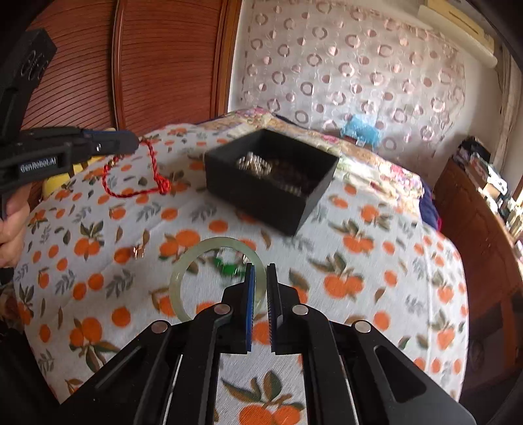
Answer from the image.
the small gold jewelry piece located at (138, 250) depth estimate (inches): 7.0
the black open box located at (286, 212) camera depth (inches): 7.7
